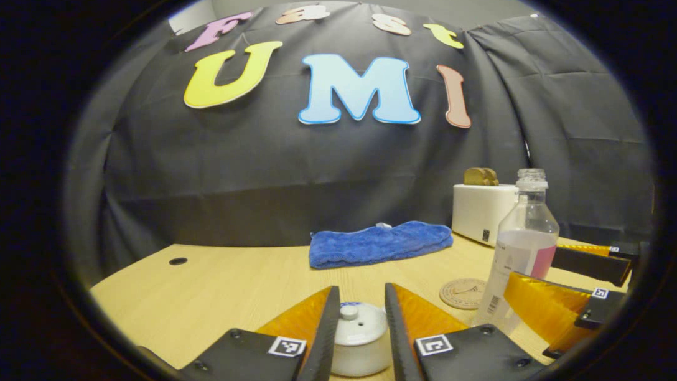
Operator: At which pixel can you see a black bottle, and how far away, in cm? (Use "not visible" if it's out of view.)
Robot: not visible
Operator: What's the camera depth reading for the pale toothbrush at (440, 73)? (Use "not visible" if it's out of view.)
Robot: not visible
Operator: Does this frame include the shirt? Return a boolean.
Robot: False
Operator: Give the pixel coordinates of a bottle. (Use "not visible" if it's out of view.)
Robot: (524, 238)
Operator: Any blue towel in view? Return a boolean.
Robot: True
Operator: How far away from the viewer does the coaster sit? (Use "not visible" if it's out of view.)
Robot: 21.9 cm.
